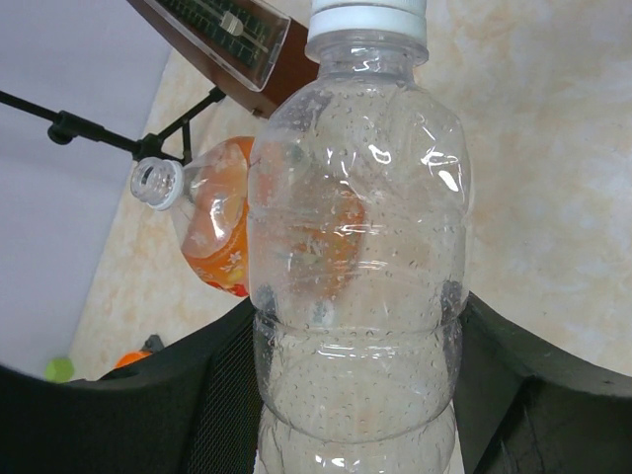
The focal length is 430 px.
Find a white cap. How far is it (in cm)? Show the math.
Position in the image: (402, 22)
Edge pixels: (309, 23), (426, 23)
Size in pixels = 426 - 309 = 117 px
Actual size: about 2.9 cm
Depth = focal length * actual size / size in pixels = 430 * 2.9 / 117 = 10.7 cm
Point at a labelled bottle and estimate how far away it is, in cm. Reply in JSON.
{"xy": [198, 190], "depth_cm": 26.5}
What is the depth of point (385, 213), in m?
0.09
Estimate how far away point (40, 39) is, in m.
0.52
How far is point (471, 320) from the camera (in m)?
0.12
